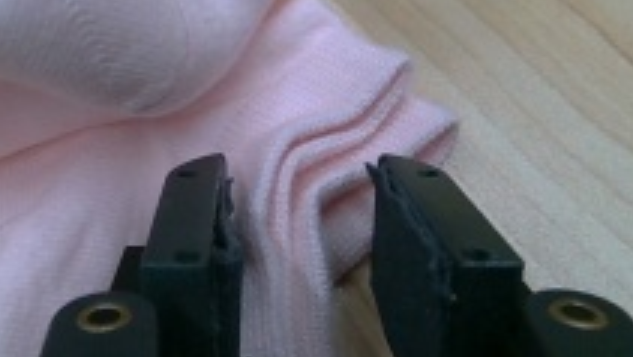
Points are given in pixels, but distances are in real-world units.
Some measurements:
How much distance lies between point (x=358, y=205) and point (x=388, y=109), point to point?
16 mm

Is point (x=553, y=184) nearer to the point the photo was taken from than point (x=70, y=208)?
no

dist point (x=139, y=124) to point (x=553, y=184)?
74 mm

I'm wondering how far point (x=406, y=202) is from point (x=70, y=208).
51 mm

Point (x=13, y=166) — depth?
102 mm

